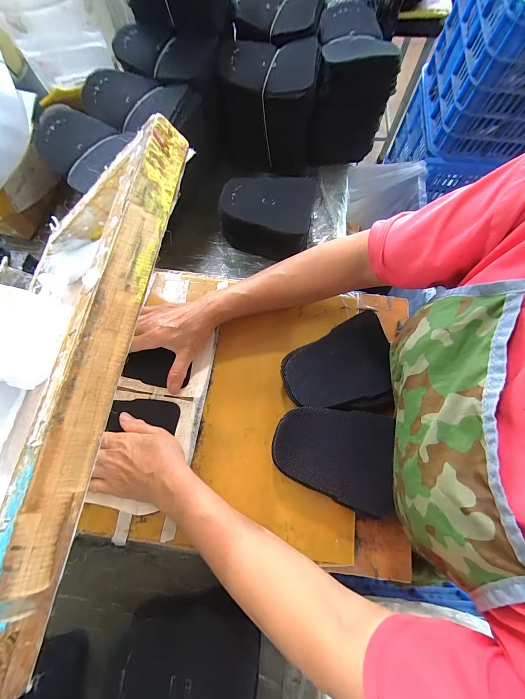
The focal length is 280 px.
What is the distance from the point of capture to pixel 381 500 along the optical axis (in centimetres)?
30.2

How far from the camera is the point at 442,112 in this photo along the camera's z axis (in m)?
0.77

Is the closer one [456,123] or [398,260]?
[398,260]

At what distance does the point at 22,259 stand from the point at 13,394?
182 millimetres

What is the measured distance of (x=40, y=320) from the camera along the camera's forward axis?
12.38 inches

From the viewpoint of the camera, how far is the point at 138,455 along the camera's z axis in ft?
1.06

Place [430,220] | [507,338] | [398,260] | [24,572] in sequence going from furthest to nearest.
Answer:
[398,260] > [430,220] > [507,338] > [24,572]

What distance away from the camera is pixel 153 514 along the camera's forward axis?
0.34m

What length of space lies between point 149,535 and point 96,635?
0.14 m

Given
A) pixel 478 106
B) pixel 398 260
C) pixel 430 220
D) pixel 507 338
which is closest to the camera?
pixel 507 338

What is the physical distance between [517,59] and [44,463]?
1029 millimetres

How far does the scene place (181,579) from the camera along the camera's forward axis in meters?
0.35

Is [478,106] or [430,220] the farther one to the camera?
[478,106]

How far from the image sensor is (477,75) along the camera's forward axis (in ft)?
2.10

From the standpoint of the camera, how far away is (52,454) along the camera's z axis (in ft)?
0.49

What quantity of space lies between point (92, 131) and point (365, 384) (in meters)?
0.51

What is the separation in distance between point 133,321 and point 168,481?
0.642 feet

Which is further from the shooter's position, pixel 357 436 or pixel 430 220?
pixel 357 436

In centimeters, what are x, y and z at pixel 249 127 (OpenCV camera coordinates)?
(-2.0, -36.6, 46.7)

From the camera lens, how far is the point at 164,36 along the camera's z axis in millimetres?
445

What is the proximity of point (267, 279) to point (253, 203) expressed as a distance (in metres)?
0.16

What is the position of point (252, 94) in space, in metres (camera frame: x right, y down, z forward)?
(-0.014, -0.384, 0.427)

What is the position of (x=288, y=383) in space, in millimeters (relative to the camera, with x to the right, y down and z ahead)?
(35, 44, 356)
